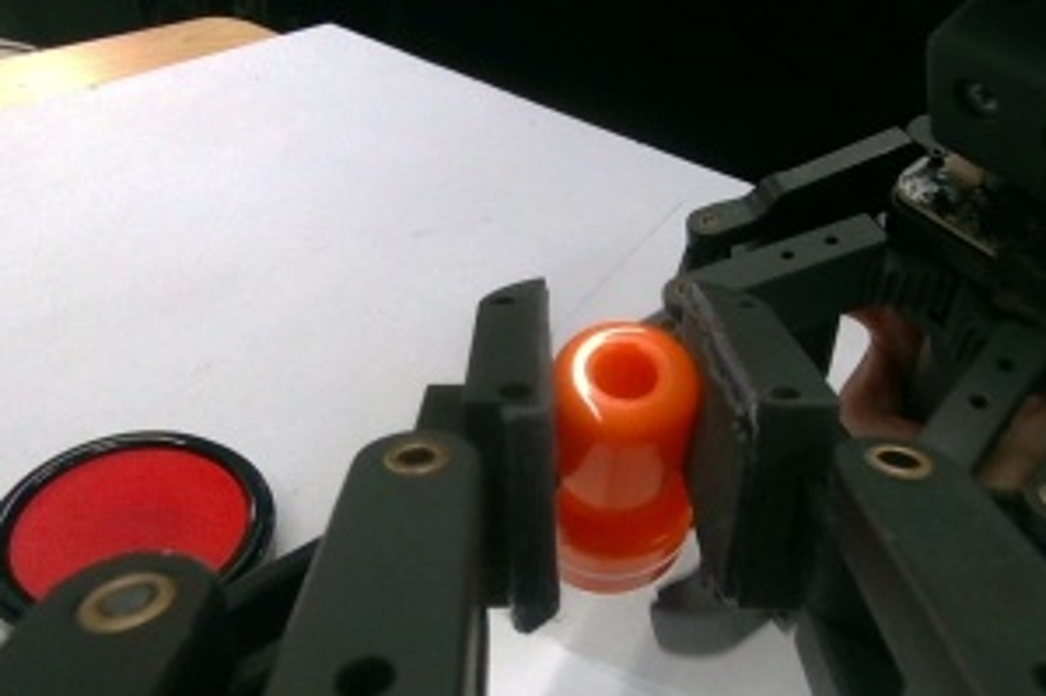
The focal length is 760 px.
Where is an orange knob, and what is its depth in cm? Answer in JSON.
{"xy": [620, 368], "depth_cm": 10.0}
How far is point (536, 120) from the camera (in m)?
0.482
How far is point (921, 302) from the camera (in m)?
0.170
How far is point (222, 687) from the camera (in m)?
0.061
